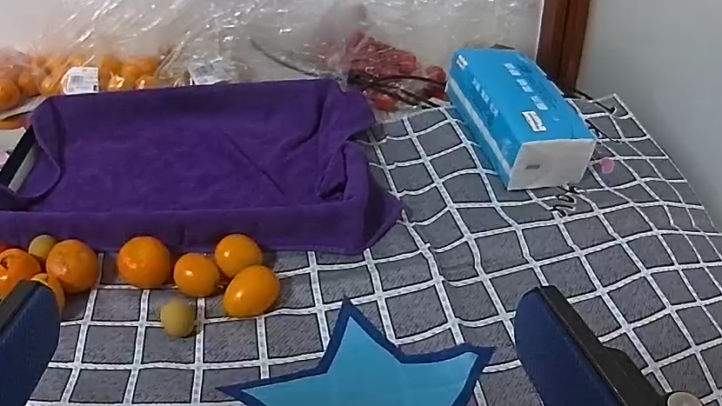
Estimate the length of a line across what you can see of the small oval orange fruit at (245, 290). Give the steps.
Physical span ≈ 3.6 cm
Opposite edges: (225, 290), (278, 290)
Apparent span = 278 - 225 = 53 px
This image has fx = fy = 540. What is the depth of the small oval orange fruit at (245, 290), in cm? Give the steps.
Distance from the camera = focal length × physical span / apparent span = 540 × 3.6 / 53 = 36.7 cm
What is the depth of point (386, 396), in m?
0.291
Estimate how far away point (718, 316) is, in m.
0.295
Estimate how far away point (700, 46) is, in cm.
43.4
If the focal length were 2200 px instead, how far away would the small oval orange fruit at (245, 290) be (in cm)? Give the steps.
Distance from the camera = focal length × physical span / apparent span = 2200 × 3.6 / 53 = 149.4 cm
